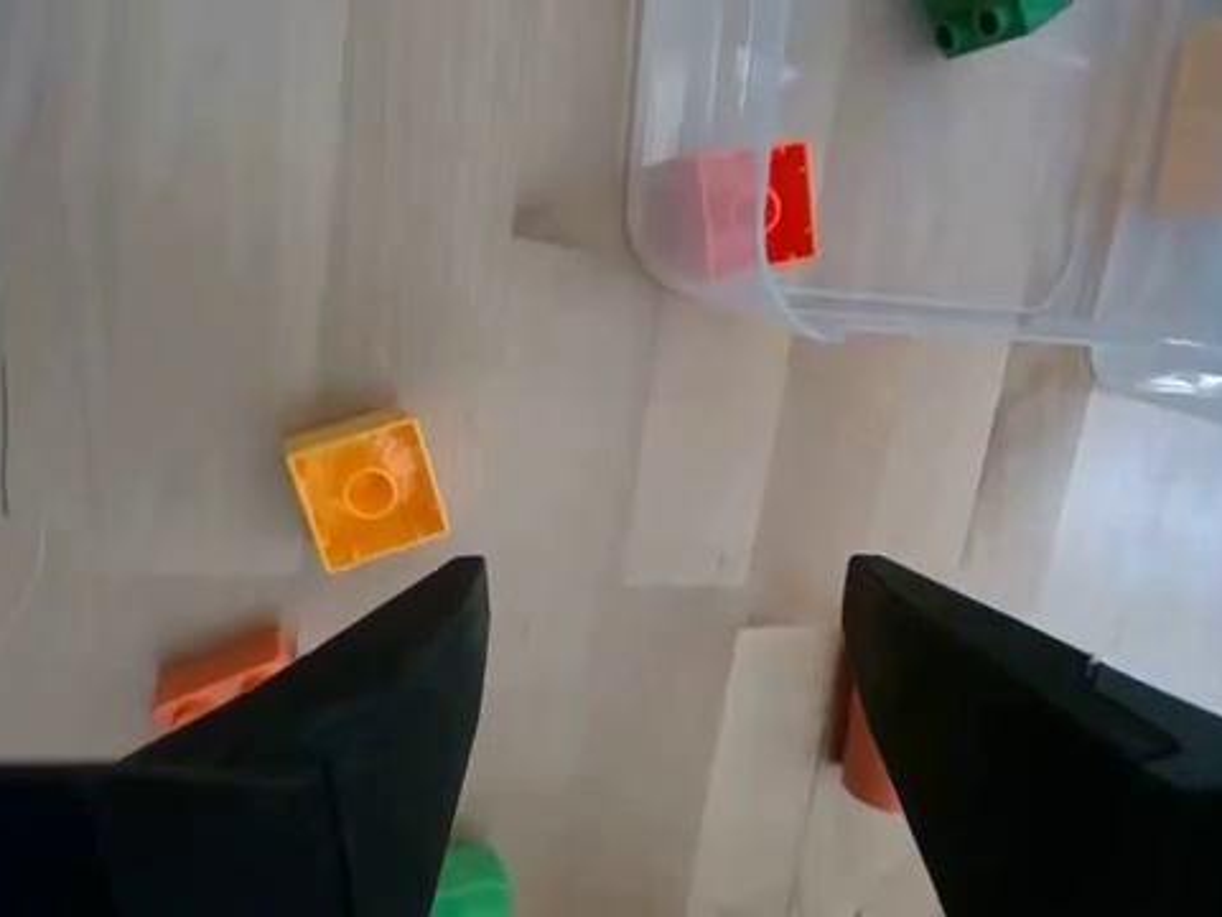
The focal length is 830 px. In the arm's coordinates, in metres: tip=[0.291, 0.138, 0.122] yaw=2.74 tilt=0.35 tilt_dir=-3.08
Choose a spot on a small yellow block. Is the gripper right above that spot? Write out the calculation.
Small yellow block: at (360, 459)
Where the gripper would land: (494, 434)
Gap right in the image ~ -0.037 m
Gap up in the image ~ 0.000 m
Image right, in the arm's axes = (cos(yaw), sin(yaw)) = (cos(2.74), sin(2.74)) = (-0.920, 0.391)
Image up, in the arm's axes = (-sin(yaw), cos(yaw)) = (-0.391, -0.920)
Move = gap right * image right + gap up * image up = -0.037 * (-0.920, 0.391) + 0.000 * (-0.391, -0.920) = (0.034, -0.014) m
New position = tip + move = (0.291, 0.138) + (0.034, -0.014) = (0.325, 0.124) m
Distance to move = sqrt(0.034**2 + (-0.014)**2) = 0.037 m
Lined up (within 0.02 m)? 0.037 >= 0.02, so no
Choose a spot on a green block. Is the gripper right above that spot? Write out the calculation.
Green block: at (467, 864)
Where the gripper would land: (494, 434)
Gap right in the image ~ -0.013 m
Gap up in the image ~ -0.127 m
Image right, in the arm's axes = (cos(yaw), sin(yaw)) = (cos(2.74), sin(2.74)) = (-0.920, 0.391)
Image up, in the arm's axes = (-sin(yaw), cos(yaw)) = (-0.391, -0.920)
Move = gap right * image right + gap up * image up = -0.013 * (-0.920, 0.391) + (-0.127) * (-0.391, -0.920) = (0.062, 0.112) m
New position = tip + move = (0.291, 0.138) + (0.062, 0.112) = (0.353, 0.250) m
Distance to move = sqrt(0.062**2 + 0.112**2) = 0.128 m
Lined up (within 0.02 m)? 0.128 >= 0.02, so no
